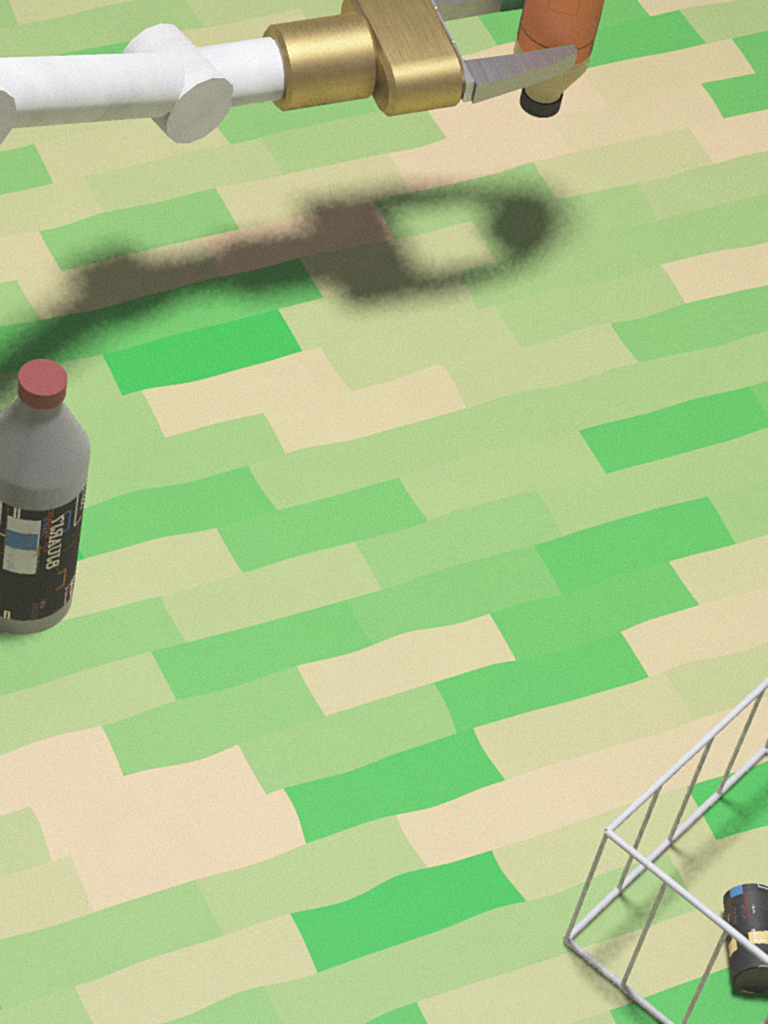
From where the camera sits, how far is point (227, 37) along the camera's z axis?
2.364m

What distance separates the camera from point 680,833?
1930 mm

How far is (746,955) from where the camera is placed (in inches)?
72.72

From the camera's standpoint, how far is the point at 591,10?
6.648 feet

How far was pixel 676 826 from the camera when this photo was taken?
1.910 meters

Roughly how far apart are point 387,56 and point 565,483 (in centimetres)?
33.6

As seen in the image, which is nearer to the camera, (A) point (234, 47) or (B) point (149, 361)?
(A) point (234, 47)

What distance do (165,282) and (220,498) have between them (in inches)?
8.17

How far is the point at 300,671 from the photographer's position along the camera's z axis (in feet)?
6.467

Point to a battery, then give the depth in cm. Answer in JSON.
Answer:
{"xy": [754, 926], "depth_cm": 185.8}

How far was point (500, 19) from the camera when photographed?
2431 millimetres

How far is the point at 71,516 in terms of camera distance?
1.881 metres

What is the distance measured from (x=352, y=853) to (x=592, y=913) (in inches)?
6.17

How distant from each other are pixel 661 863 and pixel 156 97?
23.31 inches

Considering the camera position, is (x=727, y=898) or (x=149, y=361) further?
(x=149, y=361)

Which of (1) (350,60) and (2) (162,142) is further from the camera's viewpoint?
(2) (162,142)

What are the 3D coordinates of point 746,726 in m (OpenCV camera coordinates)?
(0.232, 0.137, 1.896)

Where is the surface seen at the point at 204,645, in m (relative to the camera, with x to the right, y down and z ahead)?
(-0.119, 0.089, 1.972)
